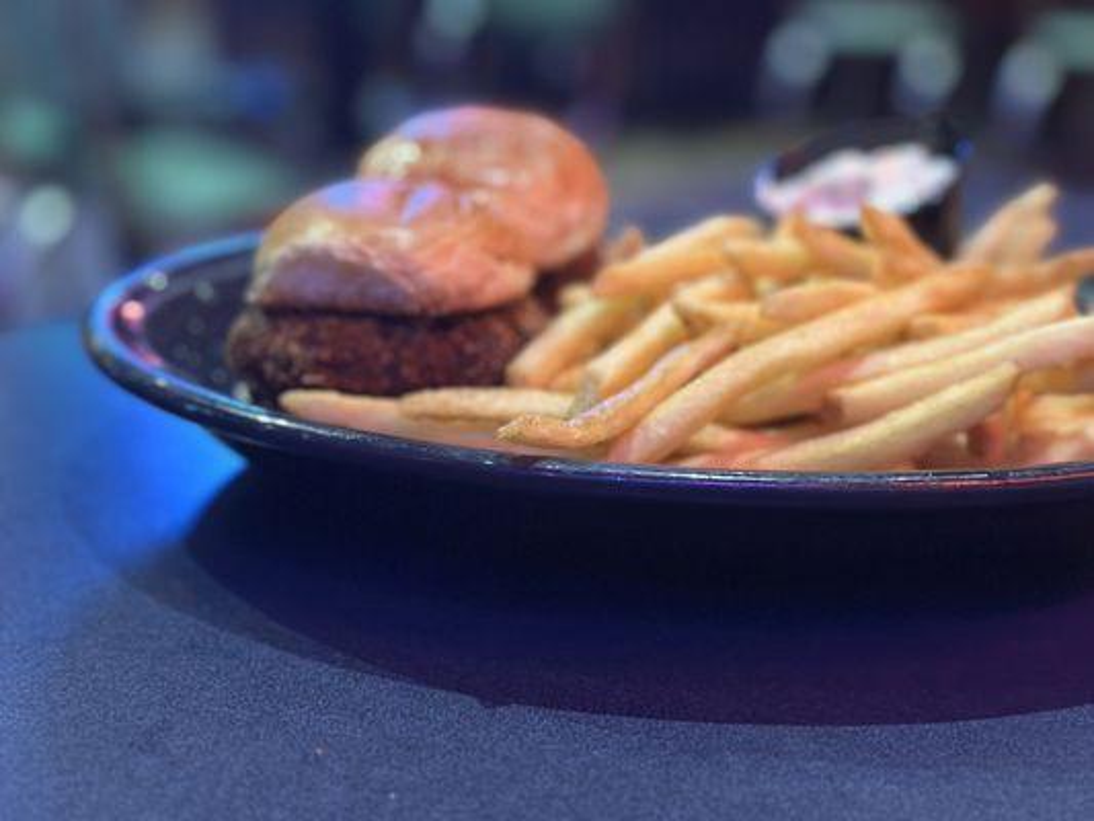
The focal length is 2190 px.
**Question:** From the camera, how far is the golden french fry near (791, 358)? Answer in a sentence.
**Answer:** The golden french fry near (791, 358) sits 470 millimetres from the camera.

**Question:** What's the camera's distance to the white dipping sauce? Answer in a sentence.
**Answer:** The z-distance from the camera to the white dipping sauce is 672 millimetres.

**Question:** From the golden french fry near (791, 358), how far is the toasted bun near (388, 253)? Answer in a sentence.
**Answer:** From the golden french fry near (791, 358) to the toasted bun near (388, 253) it is 106 millimetres.

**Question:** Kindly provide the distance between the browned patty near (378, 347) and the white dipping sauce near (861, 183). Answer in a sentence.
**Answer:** Taking depth into account, the browned patty near (378, 347) and the white dipping sauce near (861, 183) are 208 millimetres apart.

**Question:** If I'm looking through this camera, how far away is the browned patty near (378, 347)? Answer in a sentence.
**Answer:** In this image, the depth of the browned patty near (378, 347) is roughly 525 millimetres.

